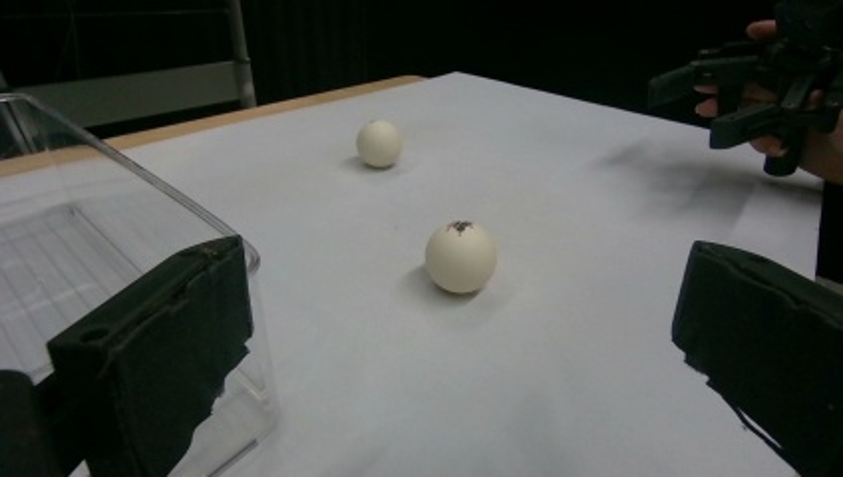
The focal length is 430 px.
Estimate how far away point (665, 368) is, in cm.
20.9
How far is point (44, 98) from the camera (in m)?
1.339
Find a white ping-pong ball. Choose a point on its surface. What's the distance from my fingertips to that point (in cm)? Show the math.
Where the fingertips would meet: pixel (460, 263), depth ≈ 11.2 cm
White ping-pong ball: pixel (460, 251), depth ≈ 22.6 cm
Forward = object depth - fingertip depth = 22.6 - 11.2 = 11.4 cm
Right of the fingertips ≈ 1.1 cm
Down from the fingertips ≈ 0.0 cm
Distance = √(forward² + right² + down²) = √(11.4² + 1.1² + 0.0²) = 11.5 cm
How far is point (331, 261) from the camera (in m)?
0.264
